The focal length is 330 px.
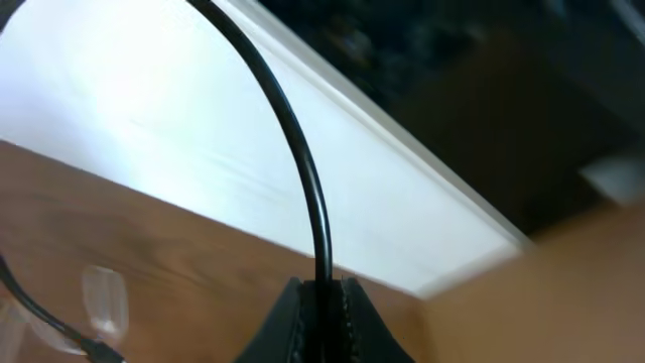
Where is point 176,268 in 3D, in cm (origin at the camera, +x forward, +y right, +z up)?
(55.0, -25.0, -14.7)

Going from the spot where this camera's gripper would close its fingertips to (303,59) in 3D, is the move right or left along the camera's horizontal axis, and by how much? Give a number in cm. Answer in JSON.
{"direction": "left", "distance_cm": 2.9}

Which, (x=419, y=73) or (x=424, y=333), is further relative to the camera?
(x=419, y=73)

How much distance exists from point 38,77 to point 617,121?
48.55 inches

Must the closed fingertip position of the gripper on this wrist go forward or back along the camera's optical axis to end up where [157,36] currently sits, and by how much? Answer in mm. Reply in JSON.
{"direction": "forward", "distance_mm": 300}

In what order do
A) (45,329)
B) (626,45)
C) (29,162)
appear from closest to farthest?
(45,329) < (29,162) < (626,45)

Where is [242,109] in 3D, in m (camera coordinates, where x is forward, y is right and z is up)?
(0.489, -0.124, 0.108)

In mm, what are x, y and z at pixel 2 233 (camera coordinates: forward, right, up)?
(408, -405, -65)

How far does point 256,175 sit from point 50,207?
0.302 meters

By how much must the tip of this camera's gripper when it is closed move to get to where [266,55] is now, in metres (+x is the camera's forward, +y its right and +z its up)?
(0.343, -0.078, 0.202)

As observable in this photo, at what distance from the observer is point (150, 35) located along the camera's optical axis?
39.3 centimetres

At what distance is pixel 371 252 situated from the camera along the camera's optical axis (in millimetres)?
874

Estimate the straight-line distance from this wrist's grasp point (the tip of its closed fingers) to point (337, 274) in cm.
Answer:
80.6

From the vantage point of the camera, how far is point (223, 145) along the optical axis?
533 mm

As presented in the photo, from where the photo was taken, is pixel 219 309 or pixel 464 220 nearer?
pixel 219 309

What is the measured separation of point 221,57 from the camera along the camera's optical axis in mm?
427

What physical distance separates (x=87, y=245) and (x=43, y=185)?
10.9 cm

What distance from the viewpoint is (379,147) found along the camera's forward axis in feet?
1.956

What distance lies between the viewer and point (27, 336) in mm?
372

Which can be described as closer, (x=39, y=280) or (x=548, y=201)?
(x=39, y=280)

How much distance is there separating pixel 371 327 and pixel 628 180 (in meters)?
1.070

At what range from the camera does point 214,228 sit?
0.655 m

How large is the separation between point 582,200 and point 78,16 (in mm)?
1126

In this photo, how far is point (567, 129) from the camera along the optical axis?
0.924 m

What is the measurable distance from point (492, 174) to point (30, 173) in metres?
1.089

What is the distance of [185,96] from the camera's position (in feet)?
1.502

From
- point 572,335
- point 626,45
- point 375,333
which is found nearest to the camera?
point 375,333
